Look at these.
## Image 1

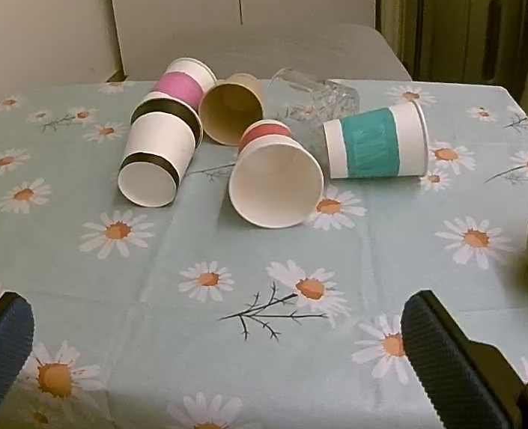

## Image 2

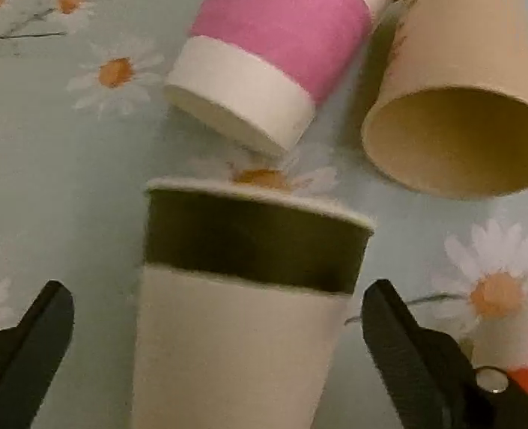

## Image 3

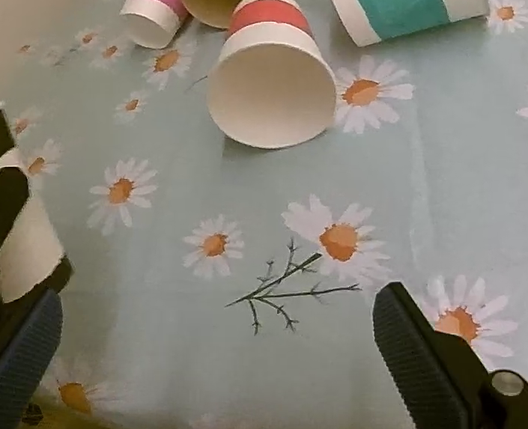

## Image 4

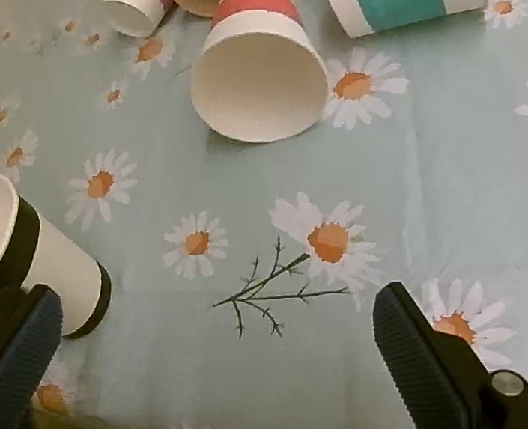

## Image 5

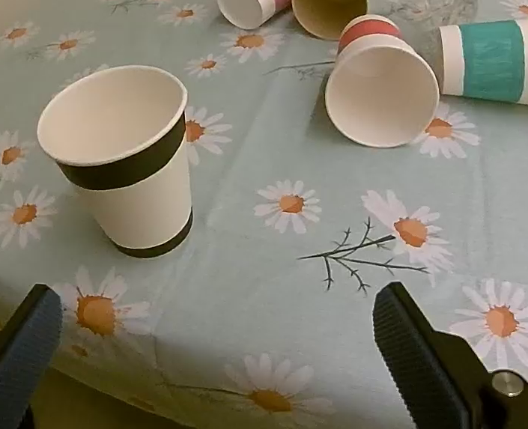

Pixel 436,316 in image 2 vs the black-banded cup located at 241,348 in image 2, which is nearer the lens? The black-banded cup located at 241,348 in image 2 is closer.
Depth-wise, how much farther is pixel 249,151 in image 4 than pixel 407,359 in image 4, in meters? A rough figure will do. That's about 0.17 m.
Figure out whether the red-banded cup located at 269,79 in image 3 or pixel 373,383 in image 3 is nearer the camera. Pixel 373,383 in image 3, I think.
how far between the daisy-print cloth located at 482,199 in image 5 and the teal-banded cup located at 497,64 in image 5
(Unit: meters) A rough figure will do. About 0.10 m apart.
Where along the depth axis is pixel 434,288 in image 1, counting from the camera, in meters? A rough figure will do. The camera is 0.32 m from pixel 434,288 in image 1.
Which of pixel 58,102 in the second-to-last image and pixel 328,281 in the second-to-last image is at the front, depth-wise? Pixel 328,281 in the second-to-last image, it seems.
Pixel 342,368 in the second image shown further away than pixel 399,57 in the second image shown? yes
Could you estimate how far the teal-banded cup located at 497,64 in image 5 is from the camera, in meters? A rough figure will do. The depth is 0.29 m.
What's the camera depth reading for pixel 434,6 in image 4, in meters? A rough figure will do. About 0.23 m.
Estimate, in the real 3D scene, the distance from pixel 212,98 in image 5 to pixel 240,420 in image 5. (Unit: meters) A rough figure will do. That's roughly 0.24 m.
